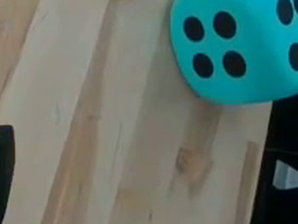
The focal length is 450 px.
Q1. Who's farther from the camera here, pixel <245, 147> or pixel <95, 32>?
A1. Pixel <245, 147>.

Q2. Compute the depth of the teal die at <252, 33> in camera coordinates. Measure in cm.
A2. Approximately 26.0 centimeters.

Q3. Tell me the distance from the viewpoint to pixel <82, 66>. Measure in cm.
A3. Approximately 26.6 centimeters.

